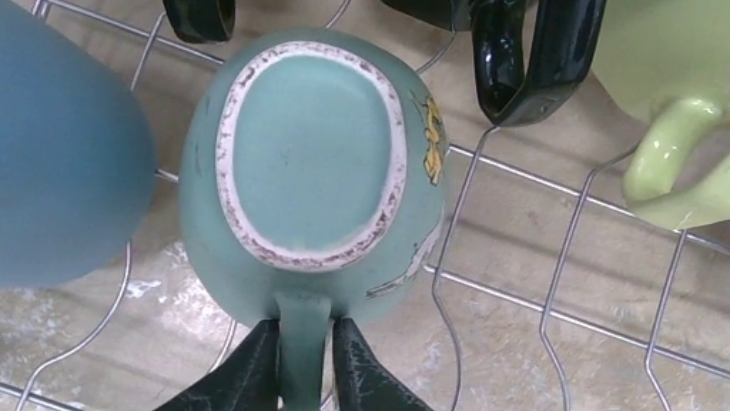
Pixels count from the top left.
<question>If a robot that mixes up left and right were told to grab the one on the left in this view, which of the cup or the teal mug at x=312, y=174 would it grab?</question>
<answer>the cup</answer>
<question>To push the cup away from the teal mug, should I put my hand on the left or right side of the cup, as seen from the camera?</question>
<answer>left</answer>
